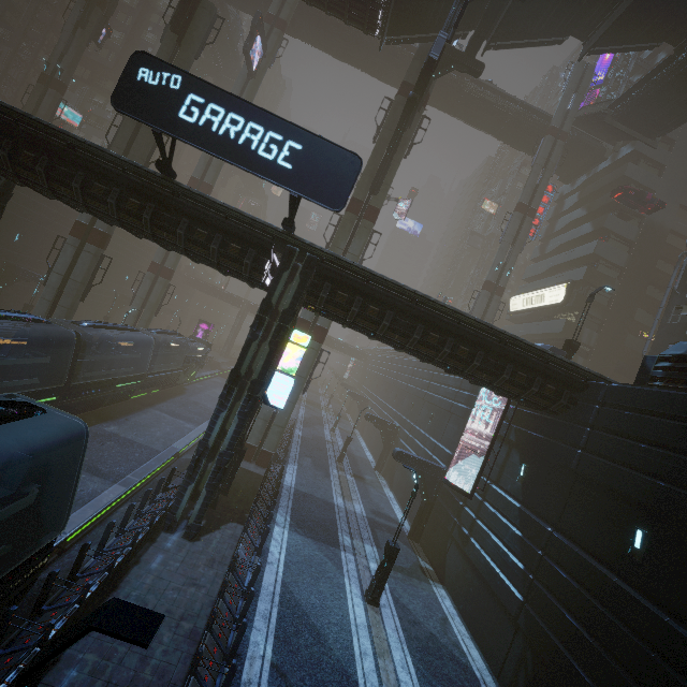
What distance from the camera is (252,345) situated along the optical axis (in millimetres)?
13453

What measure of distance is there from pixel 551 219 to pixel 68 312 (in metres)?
54.6

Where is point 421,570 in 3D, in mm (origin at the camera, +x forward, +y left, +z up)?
(18438, -4177, -12186)

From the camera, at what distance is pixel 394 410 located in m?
37.9

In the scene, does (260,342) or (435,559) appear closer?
(260,342)

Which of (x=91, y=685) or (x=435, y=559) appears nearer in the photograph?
(x=91, y=685)

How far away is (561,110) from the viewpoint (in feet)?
120

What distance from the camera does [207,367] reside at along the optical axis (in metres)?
52.2

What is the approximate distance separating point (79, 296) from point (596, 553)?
29471 millimetres

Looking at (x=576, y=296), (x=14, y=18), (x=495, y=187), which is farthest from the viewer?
(x=495, y=187)

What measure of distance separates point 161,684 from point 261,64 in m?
43.9

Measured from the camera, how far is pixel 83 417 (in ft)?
71.3

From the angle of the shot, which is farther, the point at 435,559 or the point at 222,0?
the point at 222,0

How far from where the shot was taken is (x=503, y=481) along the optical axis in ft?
55.3

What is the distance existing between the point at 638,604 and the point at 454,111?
47.3 m

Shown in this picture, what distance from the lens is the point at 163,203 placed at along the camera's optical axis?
41.9 feet

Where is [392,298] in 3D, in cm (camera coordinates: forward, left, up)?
(1334, -190, 173)

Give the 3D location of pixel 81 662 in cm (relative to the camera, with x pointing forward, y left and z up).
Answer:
(782, 598, -727)

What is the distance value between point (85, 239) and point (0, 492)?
67.6 feet

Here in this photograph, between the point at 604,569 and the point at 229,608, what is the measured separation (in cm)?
1157

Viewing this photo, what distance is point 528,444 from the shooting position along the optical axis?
16.0m

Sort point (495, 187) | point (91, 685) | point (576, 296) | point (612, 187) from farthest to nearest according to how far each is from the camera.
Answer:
point (495, 187)
point (612, 187)
point (576, 296)
point (91, 685)

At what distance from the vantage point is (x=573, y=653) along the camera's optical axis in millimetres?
10453
